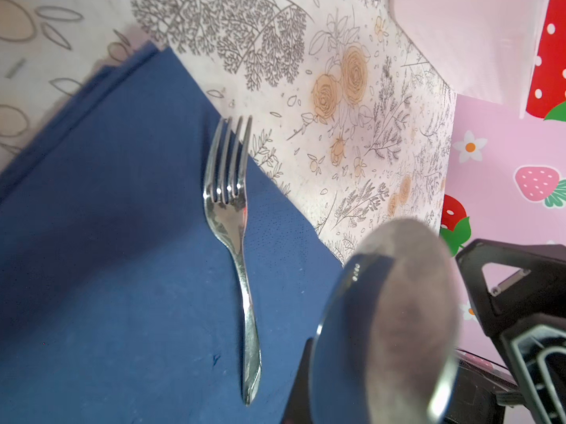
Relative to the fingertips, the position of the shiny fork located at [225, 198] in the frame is higher.
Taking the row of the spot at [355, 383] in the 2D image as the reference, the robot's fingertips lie above it.
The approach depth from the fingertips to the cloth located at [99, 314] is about 0.6 cm.
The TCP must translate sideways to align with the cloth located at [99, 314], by 7.8 cm to the left.
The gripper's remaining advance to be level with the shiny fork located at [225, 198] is 5.2 cm.
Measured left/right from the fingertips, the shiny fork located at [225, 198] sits 4.4 cm to the left.
